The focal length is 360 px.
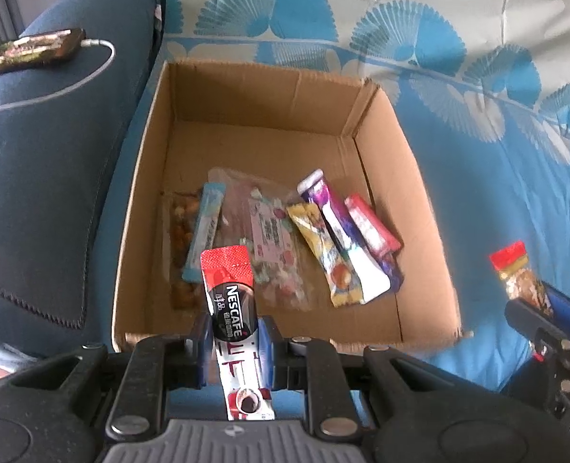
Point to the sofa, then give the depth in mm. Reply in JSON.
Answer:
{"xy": [7, 185], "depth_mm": 236}

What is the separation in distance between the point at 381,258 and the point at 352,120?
0.22 m

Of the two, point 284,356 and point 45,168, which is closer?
point 284,356

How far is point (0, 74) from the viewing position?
0.28m

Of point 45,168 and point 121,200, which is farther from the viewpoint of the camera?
point 121,200

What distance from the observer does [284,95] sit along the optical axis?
1.475 feet

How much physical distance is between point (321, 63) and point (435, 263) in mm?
455

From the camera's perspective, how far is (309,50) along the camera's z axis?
60.7 cm

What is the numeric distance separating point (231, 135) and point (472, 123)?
52.0cm

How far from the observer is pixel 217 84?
42.6cm

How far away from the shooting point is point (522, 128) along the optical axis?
2.310 ft

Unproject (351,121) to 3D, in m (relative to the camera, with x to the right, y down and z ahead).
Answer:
(0.098, -0.157, 0.492)

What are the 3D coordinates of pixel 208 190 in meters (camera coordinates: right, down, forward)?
(-0.080, -0.044, 0.368)

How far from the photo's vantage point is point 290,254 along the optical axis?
0.37 metres

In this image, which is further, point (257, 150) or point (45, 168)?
point (257, 150)

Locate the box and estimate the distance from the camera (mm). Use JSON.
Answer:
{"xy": [428, 223], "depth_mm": 338}

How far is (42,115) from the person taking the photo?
0.913 ft

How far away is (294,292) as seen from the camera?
357 millimetres

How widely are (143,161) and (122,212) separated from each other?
0.369ft
